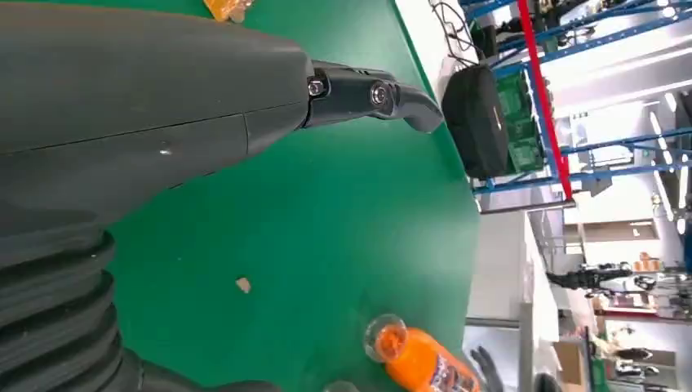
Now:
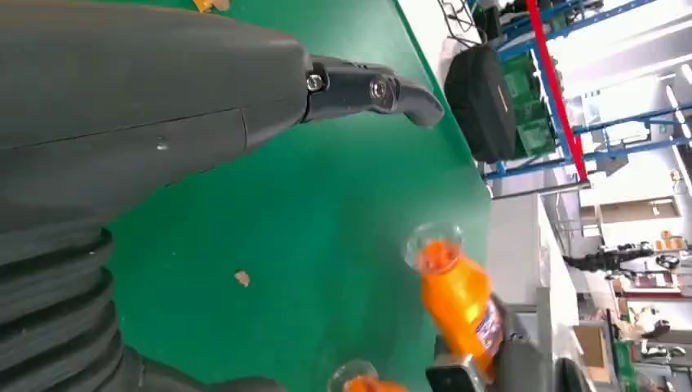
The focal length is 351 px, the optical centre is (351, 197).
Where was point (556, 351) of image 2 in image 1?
[537, 366]
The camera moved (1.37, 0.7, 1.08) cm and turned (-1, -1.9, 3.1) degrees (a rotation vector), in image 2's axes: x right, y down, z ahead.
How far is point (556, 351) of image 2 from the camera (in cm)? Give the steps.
In image 1: (537, 366)
Lens distortion: small
With the camera's turn undone = (537, 366) rotated by (1, 1.9, -3.1) degrees = (559, 351)
Disparity in x = 559 - 556 = 3 px, too small to triangulate
Depth ≈ 110.1 cm
